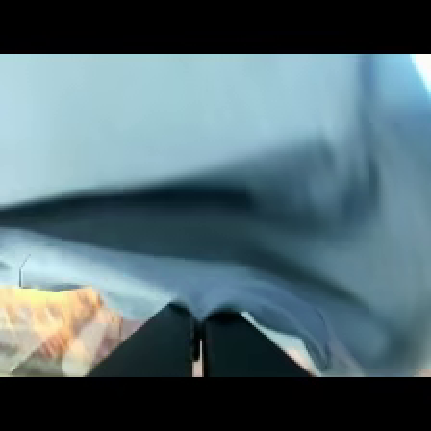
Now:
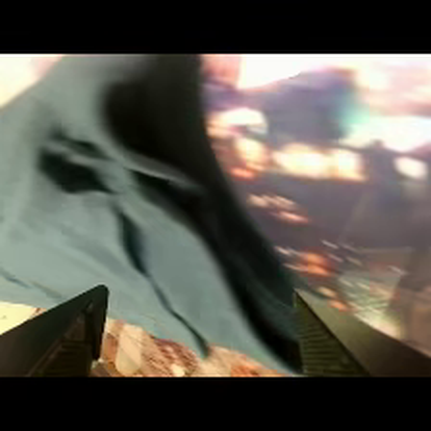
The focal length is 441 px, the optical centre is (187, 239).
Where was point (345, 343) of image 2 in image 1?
on the gripper
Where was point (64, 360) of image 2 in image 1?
on the gripper
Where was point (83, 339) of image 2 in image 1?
on the gripper
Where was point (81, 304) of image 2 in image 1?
on the gripper
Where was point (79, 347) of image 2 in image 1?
on the gripper
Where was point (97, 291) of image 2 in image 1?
on the gripper
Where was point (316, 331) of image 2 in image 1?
on the gripper
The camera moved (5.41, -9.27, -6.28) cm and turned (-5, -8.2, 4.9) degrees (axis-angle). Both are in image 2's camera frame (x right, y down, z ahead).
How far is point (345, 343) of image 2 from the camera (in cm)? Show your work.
In image 1: it moves with the camera, so can't triangulate
Estimated depth ≈ 11.4 cm
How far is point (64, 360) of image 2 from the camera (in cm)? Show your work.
In image 1: it moves with the camera, so can't triangulate
Estimated depth ≈ 13.2 cm
